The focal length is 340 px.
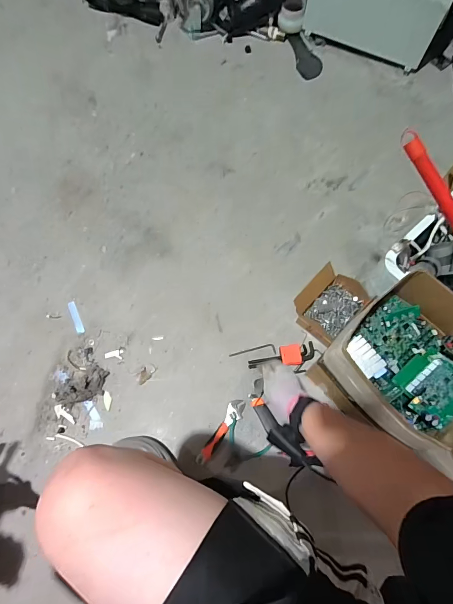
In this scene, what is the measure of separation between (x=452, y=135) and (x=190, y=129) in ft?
2.849

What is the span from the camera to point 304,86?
4.066ft

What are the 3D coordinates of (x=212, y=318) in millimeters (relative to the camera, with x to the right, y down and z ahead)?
(-39, 53, 961)

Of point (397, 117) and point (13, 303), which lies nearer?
point (13, 303)

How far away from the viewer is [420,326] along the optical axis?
74.8 centimetres

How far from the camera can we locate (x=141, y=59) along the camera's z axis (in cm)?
131.2

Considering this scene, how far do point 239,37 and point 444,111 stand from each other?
751 millimetres

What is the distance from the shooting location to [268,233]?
3.452 feet

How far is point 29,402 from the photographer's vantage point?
0.859 metres

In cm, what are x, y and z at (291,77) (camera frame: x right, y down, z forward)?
(21.9, -75.1, 125.6)

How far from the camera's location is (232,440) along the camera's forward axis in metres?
0.825

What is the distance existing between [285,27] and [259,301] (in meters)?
1.012

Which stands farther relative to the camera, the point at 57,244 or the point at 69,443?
the point at 57,244

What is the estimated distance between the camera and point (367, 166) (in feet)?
3.684

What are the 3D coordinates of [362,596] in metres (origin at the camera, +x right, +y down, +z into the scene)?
(0.149, 0.323, 0.342)

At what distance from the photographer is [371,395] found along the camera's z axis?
0.632m

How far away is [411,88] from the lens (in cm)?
122.6

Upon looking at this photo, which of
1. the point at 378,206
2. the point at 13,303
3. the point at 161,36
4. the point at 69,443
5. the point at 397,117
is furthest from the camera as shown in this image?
the point at 161,36

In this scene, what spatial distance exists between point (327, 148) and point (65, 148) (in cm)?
84.5

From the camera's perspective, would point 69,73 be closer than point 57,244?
No

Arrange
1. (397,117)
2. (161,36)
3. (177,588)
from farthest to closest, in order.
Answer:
(161,36)
(397,117)
(177,588)

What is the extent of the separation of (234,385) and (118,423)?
1.040 ft

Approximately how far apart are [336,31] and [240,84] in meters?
0.371
